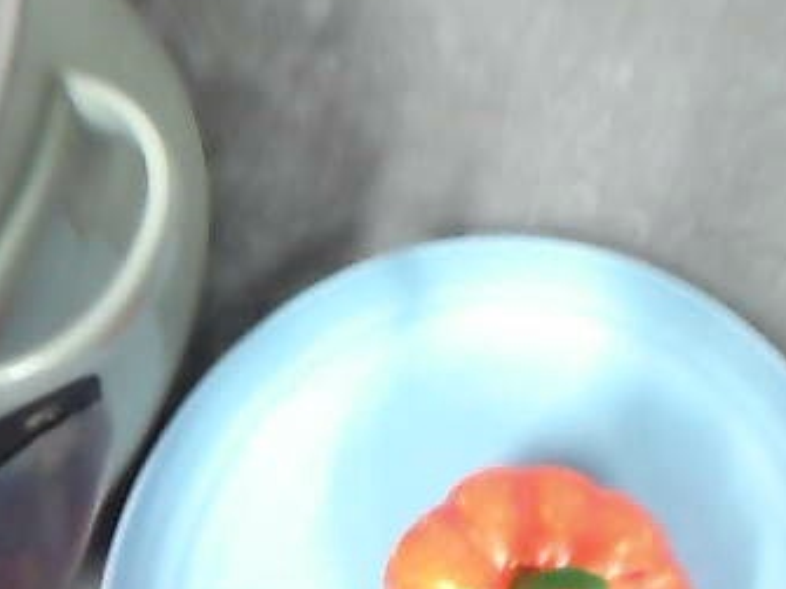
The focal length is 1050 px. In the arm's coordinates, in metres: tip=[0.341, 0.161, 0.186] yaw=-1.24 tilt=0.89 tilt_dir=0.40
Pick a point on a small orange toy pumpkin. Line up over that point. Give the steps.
Small orange toy pumpkin: at (540, 578)
Spot straight below the gripper: (516, 572)
Offset right in the picture ≈ 0.005 m
Offset up in the picture ≈ -0.002 m
Picture right, in the arm's axes = (cos(yaw), sin(yaw)) = (cos(-1.24), sin(-1.24)) = (0.325, -0.946)
Picture up, in the arm's axes = (-sin(yaw), cos(yaw)) = (0.946, 0.325)
Move = offset right * picture right + offset up * picture up = 0.005 * (0.325, -0.946) + (-0.002) * (0.946, 0.325) = (0.000, -0.005) m
Target = tip + move = (0.341, 0.161) + (0.000, -0.005) = (0.341, 0.156) m
Distance to move = sqrt(0.000^2 + (-0.005)^2) = 0.005 m
Already lined up (within 0.02 m)? 0.005 < 0.02, so yes
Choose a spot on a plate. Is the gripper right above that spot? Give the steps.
Plate: at (435, 362)
Spot straight below the gripper: (516, 572)
Offset right in the picture ≈ -0.025 m
Offset up in the picture ≈ 0.068 m
Picture right, in the arm's axes = (cos(yaw), sin(yaw)) = (cos(-1.24), sin(-1.24)) = (0.325, -0.946)
Picture up, in the arm's axes = (-sin(yaw), cos(yaw)) = (0.946, 0.325)
Move = offset right * picture right + offset up * picture up = -0.025 * (0.325, -0.946) + 0.068 * (0.946, 0.325) = (0.056, 0.046) m
Target = tip + move = (0.341, 0.161) + (0.056, 0.046) = (0.397, 0.207) m
Distance to move = sqrt(0.056^2 + 0.046^2) = 0.072 m
Lined up (within 0.02 m)? 0.072 >= 0.02, so no
